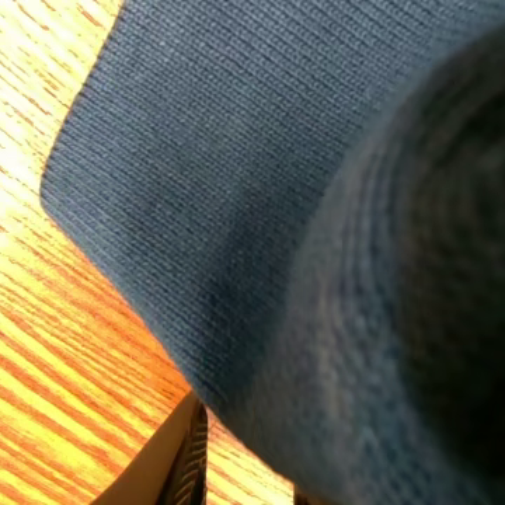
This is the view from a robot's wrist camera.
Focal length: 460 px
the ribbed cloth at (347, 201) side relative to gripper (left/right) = Right
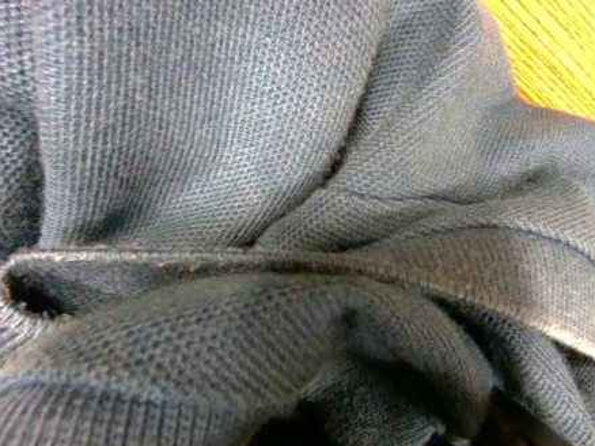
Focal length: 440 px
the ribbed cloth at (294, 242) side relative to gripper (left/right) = Left
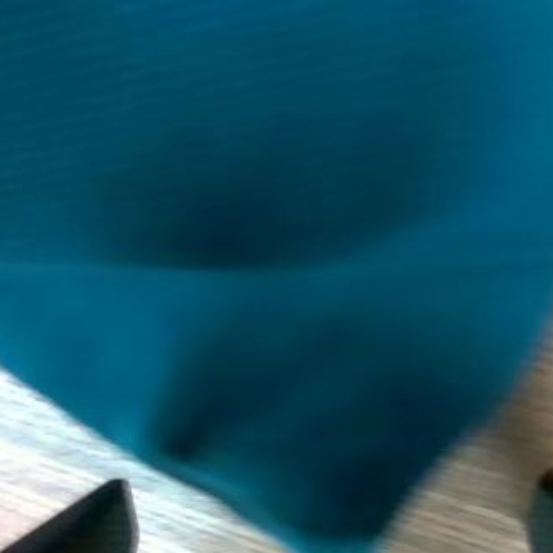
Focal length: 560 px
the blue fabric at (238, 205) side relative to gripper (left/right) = Left
